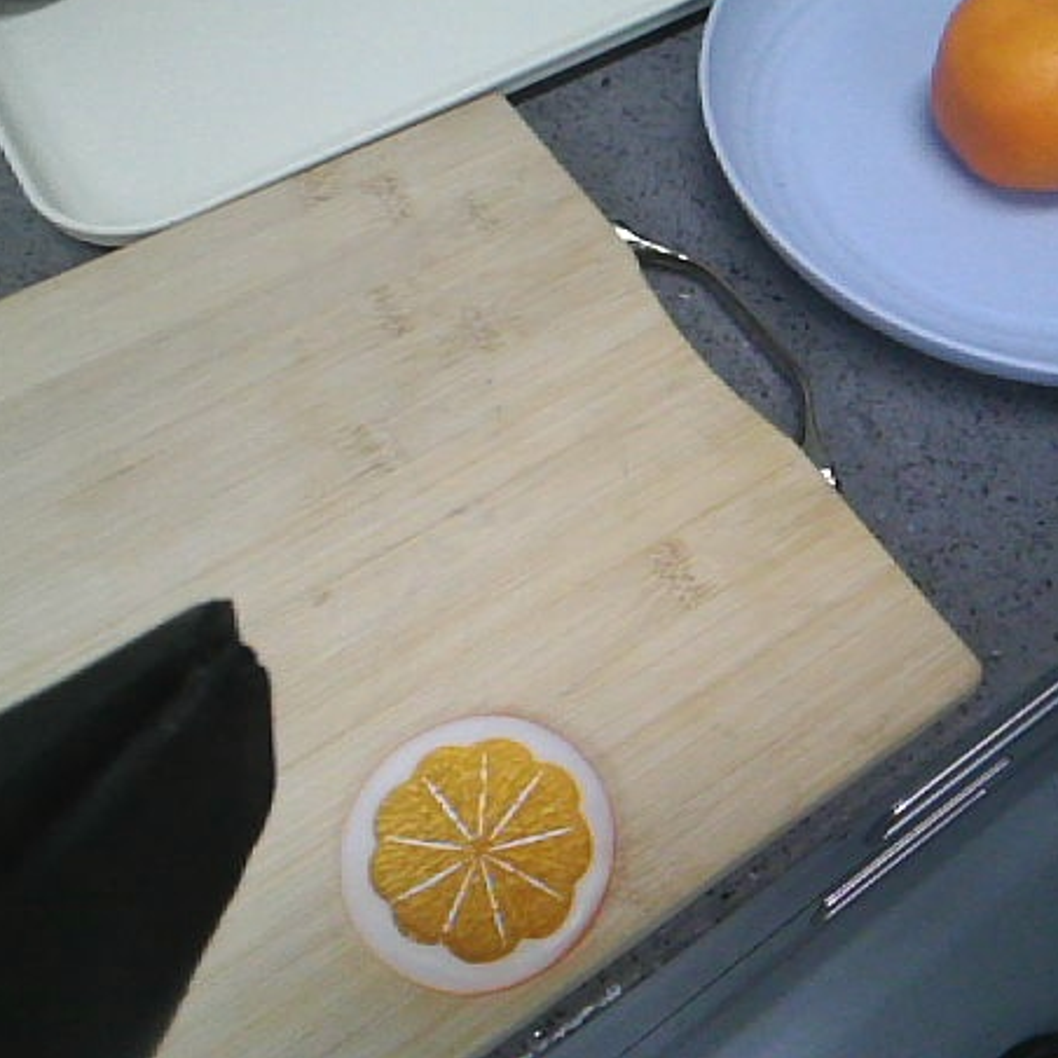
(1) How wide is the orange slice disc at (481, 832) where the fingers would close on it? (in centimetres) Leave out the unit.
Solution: 5.8
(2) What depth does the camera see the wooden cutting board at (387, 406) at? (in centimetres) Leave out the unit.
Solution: 31.0
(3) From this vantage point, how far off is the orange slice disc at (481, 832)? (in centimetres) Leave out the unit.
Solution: 25.0
